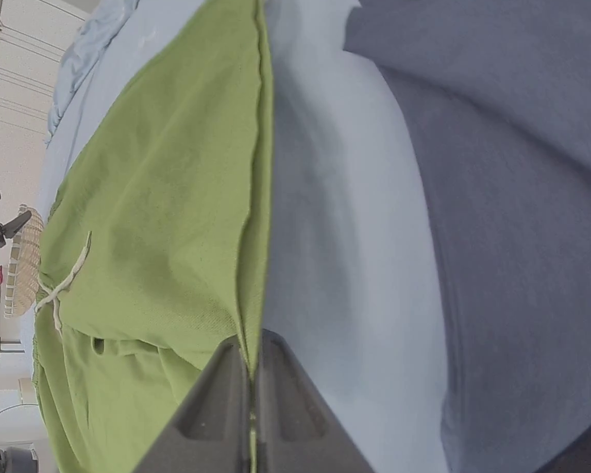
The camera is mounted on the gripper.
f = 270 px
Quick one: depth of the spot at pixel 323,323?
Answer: Its depth is about 9.6 centimetres.
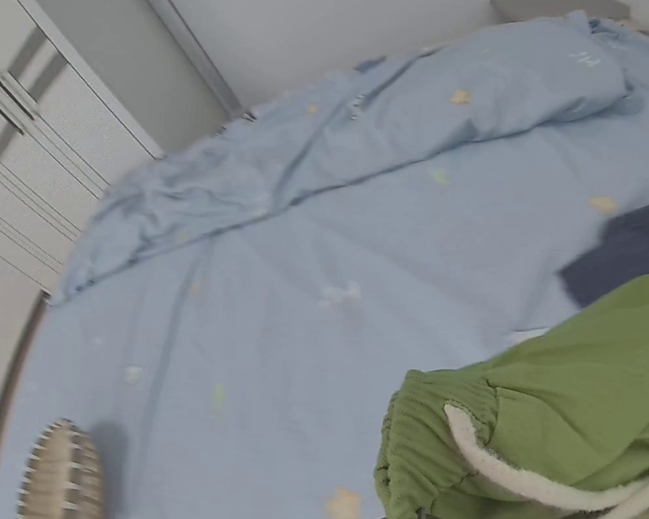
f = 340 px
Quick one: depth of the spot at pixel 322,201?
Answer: Its depth is about 56.4 centimetres.
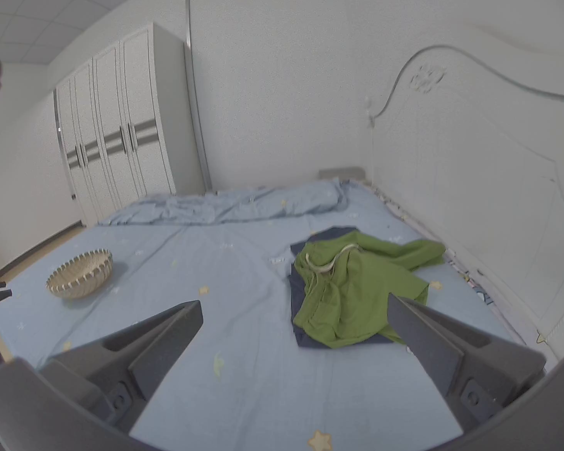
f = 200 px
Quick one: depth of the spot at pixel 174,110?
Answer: Its depth is about 144.1 centimetres.
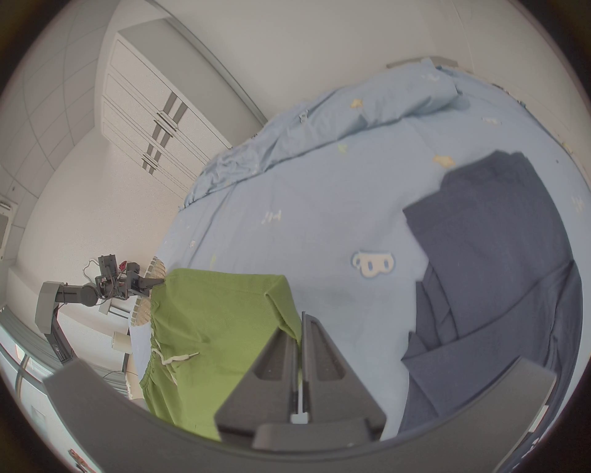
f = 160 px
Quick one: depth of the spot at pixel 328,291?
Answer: Its depth is about 19.2 centimetres.
